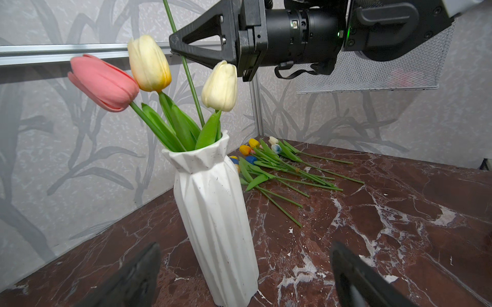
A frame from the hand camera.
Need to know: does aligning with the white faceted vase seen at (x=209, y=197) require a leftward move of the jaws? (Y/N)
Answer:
Y
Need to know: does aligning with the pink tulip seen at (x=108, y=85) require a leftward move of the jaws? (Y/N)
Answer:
Y
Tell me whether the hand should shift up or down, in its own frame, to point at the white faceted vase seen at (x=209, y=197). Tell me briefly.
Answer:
Move the gripper down.
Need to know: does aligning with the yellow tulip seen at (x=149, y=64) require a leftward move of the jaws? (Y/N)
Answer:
Y
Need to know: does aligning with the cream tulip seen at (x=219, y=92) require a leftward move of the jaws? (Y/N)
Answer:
Y
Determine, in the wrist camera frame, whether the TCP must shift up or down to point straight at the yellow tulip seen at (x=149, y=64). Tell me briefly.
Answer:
Up, in its own frame.
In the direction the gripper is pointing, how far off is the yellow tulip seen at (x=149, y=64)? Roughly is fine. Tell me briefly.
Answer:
11 centimeters ahead.
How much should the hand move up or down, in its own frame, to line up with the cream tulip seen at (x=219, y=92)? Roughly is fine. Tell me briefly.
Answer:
Looks like 6 centimeters up.
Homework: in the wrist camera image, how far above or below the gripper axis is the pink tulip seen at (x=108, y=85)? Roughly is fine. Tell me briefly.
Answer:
Should be 7 centimeters up.
